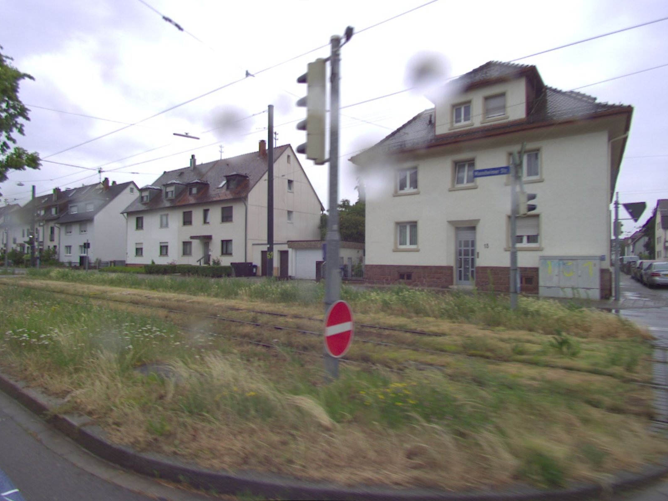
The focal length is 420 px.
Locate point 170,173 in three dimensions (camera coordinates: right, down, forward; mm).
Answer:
(-19448, -8909, 48222)

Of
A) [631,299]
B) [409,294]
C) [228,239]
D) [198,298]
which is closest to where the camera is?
[409,294]

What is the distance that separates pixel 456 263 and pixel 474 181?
382cm

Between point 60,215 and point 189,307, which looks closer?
point 189,307

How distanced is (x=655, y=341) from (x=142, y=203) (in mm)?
45354

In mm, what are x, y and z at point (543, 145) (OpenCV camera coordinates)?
(8628, -4204, 17871)

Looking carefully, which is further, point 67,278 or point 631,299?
point 67,278

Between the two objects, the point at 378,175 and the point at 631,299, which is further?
the point at 378,175

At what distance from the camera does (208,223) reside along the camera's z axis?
120 ft

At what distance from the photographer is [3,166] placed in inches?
374

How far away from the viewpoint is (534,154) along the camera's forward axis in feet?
60.8

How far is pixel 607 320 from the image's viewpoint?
345 inches

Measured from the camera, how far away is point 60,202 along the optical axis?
62.0 m

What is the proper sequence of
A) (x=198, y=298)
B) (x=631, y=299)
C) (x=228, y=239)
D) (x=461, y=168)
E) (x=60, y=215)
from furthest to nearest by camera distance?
(x=60, y=215) > (x=228, y=239) > (x=461, y=168) > (x=631, y=299) > (x=198, y=298)

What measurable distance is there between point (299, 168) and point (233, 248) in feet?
32.5

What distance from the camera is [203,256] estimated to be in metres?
37.0

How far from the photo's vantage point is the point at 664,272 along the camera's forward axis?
77.7ft

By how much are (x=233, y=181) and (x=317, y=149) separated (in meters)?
33.4

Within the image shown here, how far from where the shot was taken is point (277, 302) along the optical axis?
45.4 ft

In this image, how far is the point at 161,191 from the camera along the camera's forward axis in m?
44.3

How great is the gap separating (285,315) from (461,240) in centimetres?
1199

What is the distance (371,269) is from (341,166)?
1834 centimetres

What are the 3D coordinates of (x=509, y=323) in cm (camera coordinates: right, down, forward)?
(398, 163, 981)
